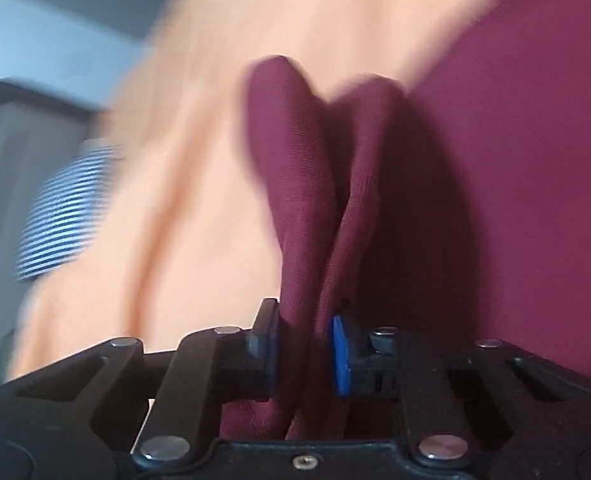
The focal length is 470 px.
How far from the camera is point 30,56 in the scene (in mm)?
2032

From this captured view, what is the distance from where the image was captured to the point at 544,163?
6.09 inches

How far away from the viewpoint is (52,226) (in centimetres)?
141.5

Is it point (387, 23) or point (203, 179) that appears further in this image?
point (203, 179)

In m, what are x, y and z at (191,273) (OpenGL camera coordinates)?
(-0.087, -0.029, -0.394)

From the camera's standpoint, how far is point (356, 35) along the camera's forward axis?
0.27 metres

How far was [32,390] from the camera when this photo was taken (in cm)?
6.9

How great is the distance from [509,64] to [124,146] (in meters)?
1.38

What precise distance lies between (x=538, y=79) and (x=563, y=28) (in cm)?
2.5

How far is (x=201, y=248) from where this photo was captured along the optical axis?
388 mm

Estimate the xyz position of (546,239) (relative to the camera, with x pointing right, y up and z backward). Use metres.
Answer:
(0.086, -0.001, -0.148)

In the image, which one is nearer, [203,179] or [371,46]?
[371,46]

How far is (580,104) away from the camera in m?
0.14

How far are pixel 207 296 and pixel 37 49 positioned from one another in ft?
7.72

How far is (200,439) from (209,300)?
0.983 feet

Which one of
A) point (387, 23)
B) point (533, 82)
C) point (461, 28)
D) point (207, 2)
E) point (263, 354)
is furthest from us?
point (207, 2)

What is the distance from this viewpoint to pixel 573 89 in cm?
14.8

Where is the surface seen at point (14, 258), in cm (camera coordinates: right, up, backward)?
(-102.2, -8.6, -152.4)

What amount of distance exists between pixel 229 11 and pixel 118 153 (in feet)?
2.33

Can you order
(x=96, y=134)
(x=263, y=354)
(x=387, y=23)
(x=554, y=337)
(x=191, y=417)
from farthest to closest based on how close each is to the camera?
(x=96, y=134) > (x=387, y=23) > (x=554, y=337) > (x=263, y=354) > (x=191, y=417)

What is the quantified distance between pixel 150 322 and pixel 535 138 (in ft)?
1.28

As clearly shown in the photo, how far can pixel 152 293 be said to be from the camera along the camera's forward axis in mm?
453

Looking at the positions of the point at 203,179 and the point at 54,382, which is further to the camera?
the point at 203,179
